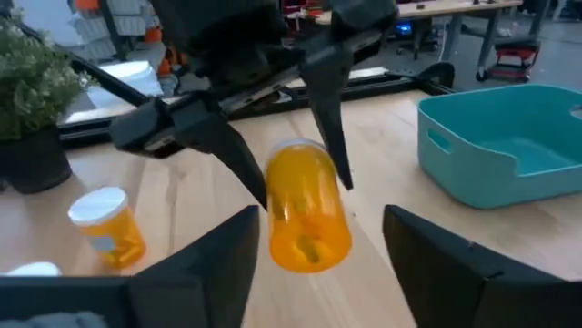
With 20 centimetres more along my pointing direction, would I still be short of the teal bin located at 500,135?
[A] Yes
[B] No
A
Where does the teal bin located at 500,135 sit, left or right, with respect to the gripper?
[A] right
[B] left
A
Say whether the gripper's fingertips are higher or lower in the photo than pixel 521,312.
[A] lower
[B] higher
B
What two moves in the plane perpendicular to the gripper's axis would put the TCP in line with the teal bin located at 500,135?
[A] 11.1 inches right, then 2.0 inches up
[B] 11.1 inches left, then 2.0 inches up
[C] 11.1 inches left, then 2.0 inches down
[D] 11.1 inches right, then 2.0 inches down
D
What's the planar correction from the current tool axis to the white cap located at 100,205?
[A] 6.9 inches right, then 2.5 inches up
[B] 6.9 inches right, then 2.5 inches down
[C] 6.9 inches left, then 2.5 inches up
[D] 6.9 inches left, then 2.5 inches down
D
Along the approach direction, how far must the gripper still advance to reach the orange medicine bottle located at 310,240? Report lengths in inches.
0.7 inches.
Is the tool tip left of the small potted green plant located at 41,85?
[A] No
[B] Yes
A
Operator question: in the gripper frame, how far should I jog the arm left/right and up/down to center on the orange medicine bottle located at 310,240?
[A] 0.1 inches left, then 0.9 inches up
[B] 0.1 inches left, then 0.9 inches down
B
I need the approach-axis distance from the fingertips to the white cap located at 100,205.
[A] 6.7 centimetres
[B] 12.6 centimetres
B
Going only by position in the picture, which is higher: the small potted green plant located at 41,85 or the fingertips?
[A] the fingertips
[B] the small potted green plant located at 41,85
B
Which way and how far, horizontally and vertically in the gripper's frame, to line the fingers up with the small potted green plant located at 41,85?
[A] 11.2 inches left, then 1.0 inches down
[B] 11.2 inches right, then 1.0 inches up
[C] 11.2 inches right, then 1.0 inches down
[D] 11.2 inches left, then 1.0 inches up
D
